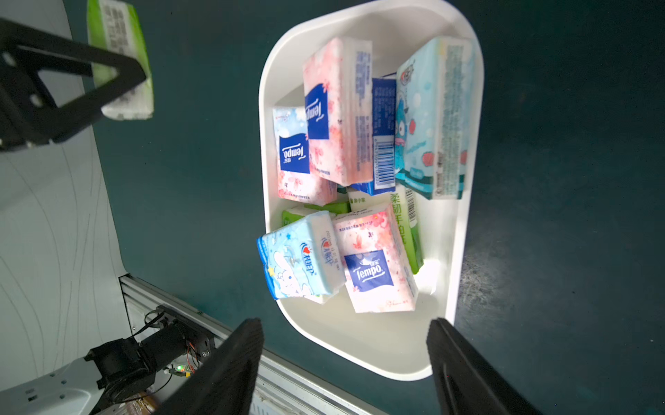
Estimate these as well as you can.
the small pink pack at 382,287 distance (gripper tips) (cm) = 8.8
the light green pack at 114,28 distance (gripper tips) (cm) = 24.3
the light blue pack at 435,76 distance (gripper tips) (cm) = 12.0
